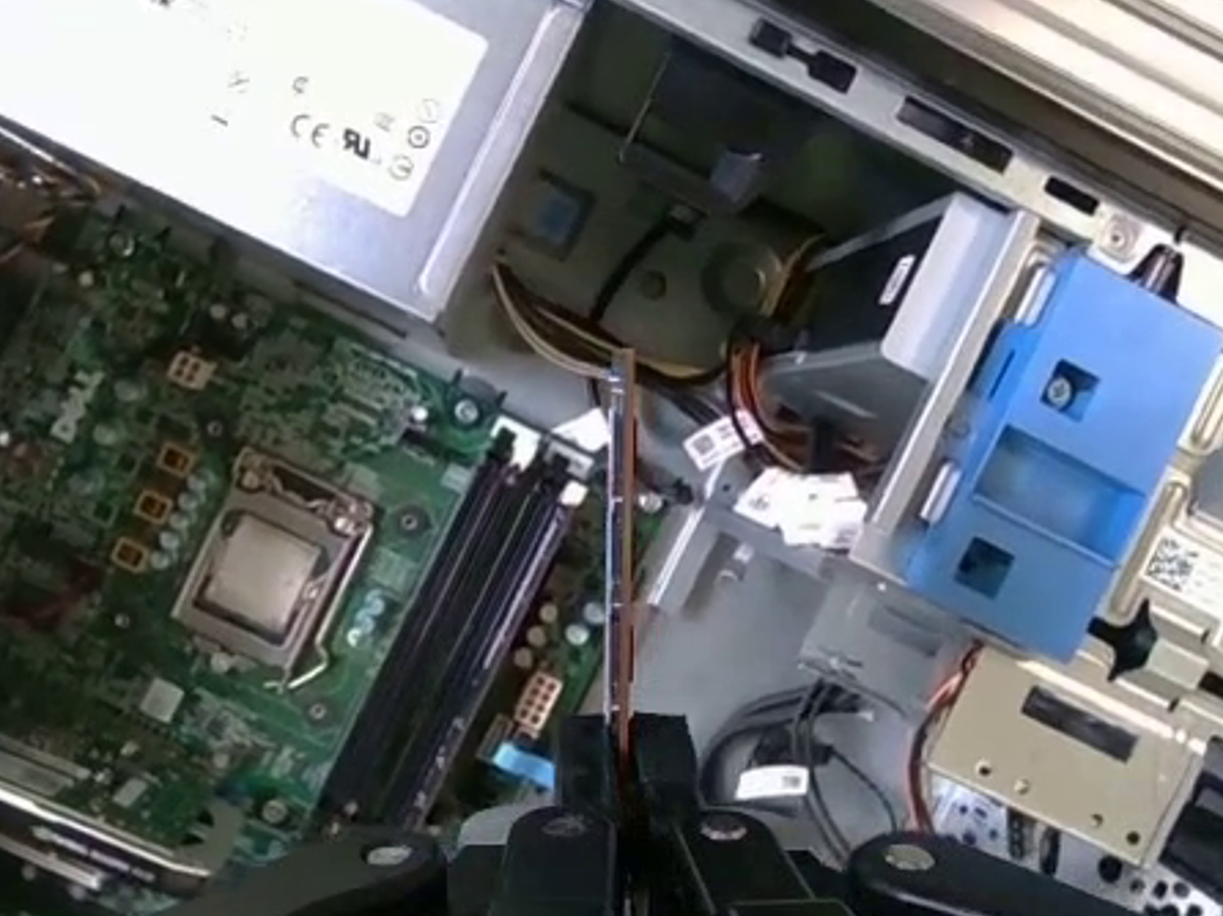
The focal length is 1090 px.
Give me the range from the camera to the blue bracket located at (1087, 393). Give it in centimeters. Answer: 23.8cm or so.
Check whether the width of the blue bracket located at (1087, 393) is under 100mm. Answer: yep
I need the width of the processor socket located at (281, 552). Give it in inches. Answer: Somewhere near 1.9in.
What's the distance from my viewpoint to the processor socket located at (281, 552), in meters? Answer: Roughly 0.376m.
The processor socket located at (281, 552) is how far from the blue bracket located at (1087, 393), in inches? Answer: Estimated: 10.1in.
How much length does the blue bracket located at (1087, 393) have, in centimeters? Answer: 8.1cm, roughly.
